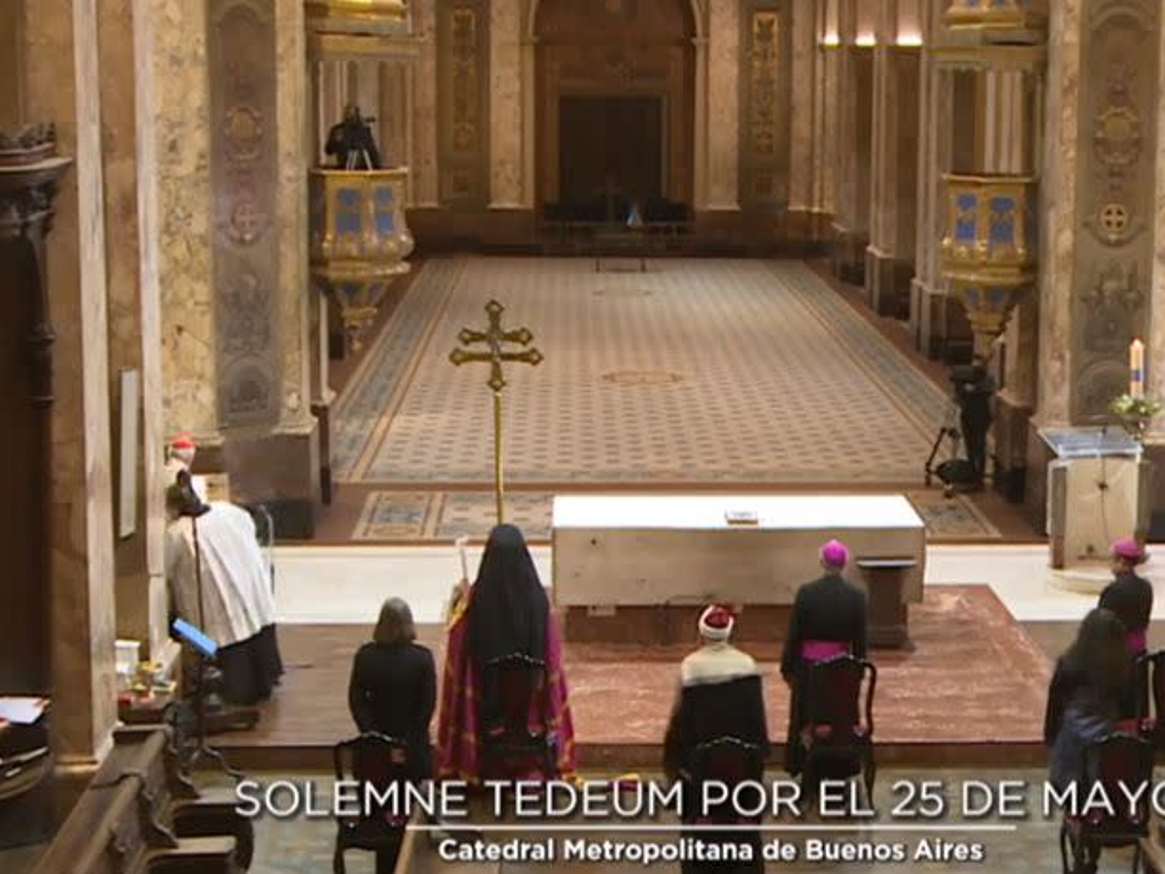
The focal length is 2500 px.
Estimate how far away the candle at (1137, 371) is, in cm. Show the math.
Edge pixels: (1136, 337), (1137, 397)
True span ≈ 35.2 cm
Span in the image = √((1137 - 1136)² + (397 - 337)²) = 60 px
Distance = focal length × true span / span in the image = 2500 × 35.2 / 60 = 1466.7 cm
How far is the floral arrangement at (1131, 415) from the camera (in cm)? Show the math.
Edge pixels: (1110, 403), (1151, 425)
True span ≈ 27.7 cm
Span in the image = √((1151 - 1110)² + (425 - 403)²) = 47 px
Distance = focal length × true span / span in the image = 2500 × 27.7 / 47 = 1473.4 cm
